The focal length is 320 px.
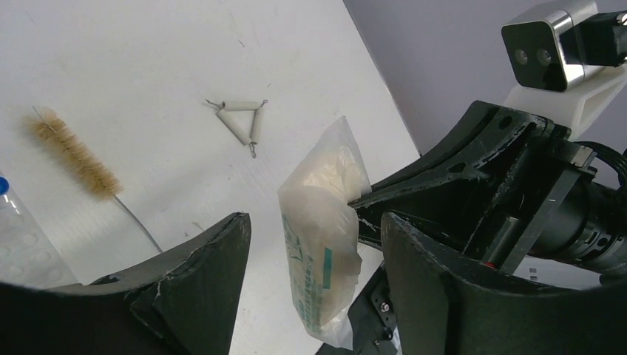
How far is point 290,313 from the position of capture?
420mm

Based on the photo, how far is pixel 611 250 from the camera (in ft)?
0.628

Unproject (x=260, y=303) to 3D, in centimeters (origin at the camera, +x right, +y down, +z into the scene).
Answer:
(-7.1, 15.1, 39.5)

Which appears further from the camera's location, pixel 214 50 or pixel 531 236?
pixel 214 50

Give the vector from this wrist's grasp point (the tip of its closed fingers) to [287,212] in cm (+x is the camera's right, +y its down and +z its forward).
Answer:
(-1.3, -0.3, 0.2)

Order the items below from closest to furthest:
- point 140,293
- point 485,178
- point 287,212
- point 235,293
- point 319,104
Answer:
point 140,293, point 235,293, point 287,212, point 485,178, point 319,104

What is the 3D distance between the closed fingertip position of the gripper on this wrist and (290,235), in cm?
1.4

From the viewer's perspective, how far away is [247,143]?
42.2 centimetres

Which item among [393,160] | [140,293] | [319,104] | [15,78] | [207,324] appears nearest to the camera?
[140,293]

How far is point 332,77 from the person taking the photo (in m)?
0.567

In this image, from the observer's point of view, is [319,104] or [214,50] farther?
[319,104]

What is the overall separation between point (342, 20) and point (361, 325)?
0.549 metres

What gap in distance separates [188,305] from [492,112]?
0.189 meters

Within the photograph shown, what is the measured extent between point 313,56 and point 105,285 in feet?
1.750

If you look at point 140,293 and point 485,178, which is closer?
point 140,293

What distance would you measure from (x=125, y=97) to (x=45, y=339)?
0.359m

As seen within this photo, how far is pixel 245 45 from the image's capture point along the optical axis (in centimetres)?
45.8

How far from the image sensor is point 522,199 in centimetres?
17.9

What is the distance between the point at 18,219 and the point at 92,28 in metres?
0.204

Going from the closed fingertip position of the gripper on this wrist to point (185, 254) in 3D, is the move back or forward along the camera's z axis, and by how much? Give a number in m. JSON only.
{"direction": "back", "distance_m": 0.057}

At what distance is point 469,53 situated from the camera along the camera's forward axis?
23.44 inches

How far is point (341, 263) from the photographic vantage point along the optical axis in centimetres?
15.0

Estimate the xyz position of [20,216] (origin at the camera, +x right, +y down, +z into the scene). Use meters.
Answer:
(-0.252, 0.030, 0.268)

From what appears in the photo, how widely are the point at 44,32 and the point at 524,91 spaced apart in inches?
16.43

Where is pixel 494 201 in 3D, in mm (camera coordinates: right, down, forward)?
(97, 11, 176)

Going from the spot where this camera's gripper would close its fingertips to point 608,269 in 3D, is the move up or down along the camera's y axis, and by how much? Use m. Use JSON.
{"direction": "down", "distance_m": 0.039}

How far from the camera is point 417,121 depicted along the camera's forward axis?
0.716 m
